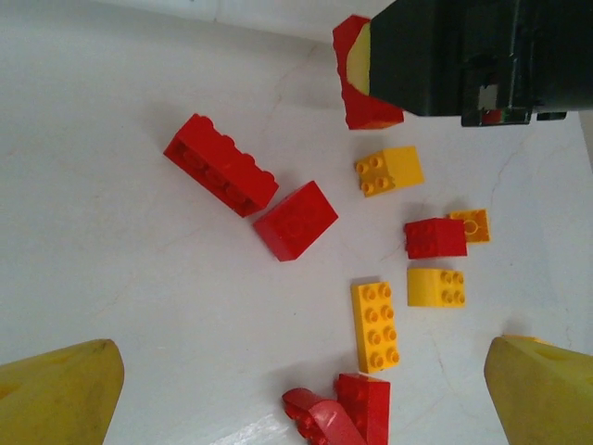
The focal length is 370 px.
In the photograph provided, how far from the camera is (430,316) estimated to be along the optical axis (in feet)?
1.04

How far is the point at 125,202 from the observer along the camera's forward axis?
203 millimetres

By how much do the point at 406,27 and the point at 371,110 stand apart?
54 mm

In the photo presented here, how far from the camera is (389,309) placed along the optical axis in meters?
0.28

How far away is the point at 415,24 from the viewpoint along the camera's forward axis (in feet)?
0.53

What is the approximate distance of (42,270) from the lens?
17.7cm

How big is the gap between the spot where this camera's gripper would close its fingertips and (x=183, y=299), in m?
0.14

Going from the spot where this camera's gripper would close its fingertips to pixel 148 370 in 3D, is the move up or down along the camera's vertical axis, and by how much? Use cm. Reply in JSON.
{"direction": "down", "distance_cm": 4.5}

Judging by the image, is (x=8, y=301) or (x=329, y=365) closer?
(x=8, y=301)

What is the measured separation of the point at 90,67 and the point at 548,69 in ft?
0.74

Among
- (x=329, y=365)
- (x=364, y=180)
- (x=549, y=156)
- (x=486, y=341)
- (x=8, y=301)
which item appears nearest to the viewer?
(x=8, y=301)

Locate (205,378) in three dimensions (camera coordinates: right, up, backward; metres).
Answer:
(-0.053, -0.090, -0.209)

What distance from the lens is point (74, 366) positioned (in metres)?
0.08

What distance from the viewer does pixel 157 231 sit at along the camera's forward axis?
209 millimetres

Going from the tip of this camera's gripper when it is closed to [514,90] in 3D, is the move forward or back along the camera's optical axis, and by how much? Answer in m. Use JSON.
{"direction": "forward", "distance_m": 0.043}

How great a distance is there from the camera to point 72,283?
0.18 metres

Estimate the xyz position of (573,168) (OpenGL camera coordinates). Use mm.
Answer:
(403, 78, -527)

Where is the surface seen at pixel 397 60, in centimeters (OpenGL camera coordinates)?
(4.7, 7.6, -17.0)

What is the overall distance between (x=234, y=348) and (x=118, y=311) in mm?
71

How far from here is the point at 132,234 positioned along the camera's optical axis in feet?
0.66

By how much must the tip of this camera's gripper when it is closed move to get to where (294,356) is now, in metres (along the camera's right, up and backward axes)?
(-0.003, -0.055, -0.148)

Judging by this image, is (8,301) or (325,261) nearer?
(8,301)

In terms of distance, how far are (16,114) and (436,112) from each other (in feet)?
0.68

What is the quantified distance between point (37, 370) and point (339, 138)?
257 millimetres

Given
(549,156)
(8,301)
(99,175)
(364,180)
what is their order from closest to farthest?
1. (8,301)
2. (99,175)
3. (364,180)
4. (549,156)

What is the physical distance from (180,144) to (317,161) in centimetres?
11.1
